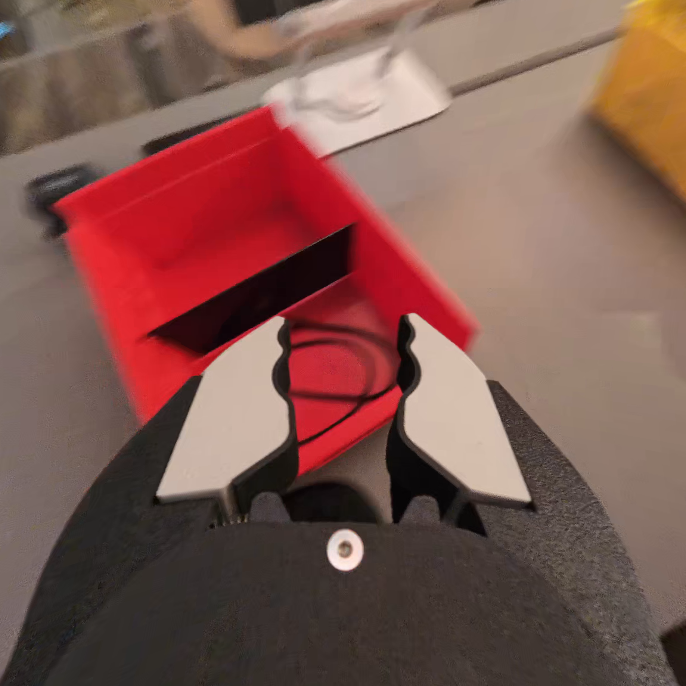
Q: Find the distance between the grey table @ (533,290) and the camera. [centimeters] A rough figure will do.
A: Around 31 centimeters
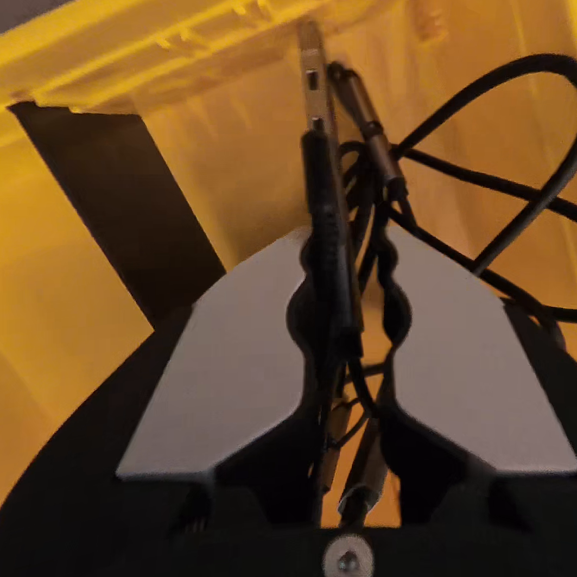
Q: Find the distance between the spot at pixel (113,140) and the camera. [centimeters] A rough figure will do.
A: Around 17 centimeters
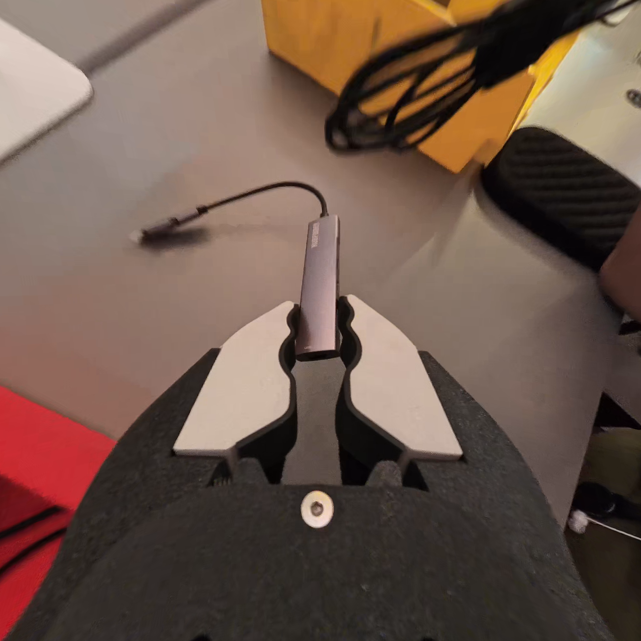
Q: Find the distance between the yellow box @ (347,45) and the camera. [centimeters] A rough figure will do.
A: Around 26 centimeters
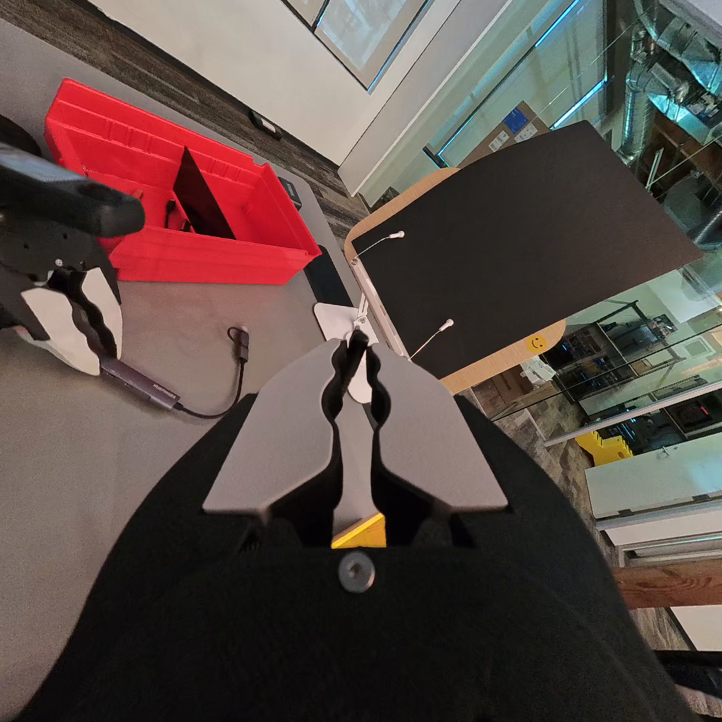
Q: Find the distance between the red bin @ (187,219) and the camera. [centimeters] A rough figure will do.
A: Around 49 centimeters
